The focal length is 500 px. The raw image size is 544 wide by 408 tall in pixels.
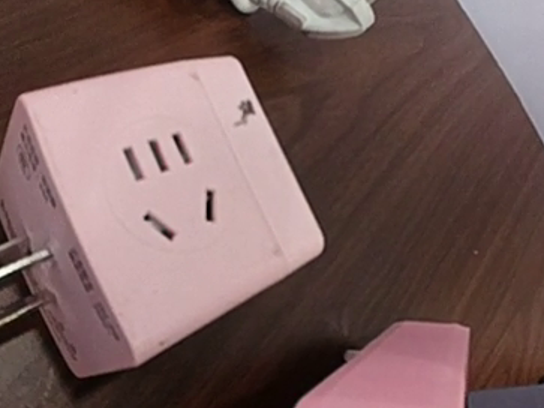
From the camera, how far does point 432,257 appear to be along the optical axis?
0.25 m

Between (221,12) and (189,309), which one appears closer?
(189,309)

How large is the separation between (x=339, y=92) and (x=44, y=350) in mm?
181

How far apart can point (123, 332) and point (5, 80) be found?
4.23 inches

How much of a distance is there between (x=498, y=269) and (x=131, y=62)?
23.9cm

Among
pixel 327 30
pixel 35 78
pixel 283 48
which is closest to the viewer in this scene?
pixel 35 78

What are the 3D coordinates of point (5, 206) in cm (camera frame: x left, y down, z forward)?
(7.4, -0.1, 12.7)

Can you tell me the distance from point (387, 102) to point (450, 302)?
0.375 feet

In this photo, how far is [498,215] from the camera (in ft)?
1.01

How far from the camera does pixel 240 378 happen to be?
165 mm

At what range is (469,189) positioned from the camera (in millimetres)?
296

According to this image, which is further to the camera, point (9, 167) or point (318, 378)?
point (318, 378)

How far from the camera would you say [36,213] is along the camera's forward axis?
10.6 centimetres

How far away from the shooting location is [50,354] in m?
0.13

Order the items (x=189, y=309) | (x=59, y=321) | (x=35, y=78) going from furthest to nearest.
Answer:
(x=35, y=78) → (x=59, y=321) → (x=189, y=309)

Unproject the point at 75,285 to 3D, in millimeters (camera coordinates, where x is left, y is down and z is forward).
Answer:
(42, 16, 100)

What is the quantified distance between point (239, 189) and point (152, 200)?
0.072 feet

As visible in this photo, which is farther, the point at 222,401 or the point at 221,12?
the point at 221,12

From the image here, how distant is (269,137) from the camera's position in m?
0.13

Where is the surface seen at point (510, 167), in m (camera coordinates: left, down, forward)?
(-0.176, -0.030, 0.346)

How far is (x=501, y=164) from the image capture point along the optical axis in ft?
1.10

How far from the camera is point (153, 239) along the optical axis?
10.0 cm

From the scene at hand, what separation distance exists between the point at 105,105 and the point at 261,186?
41mm
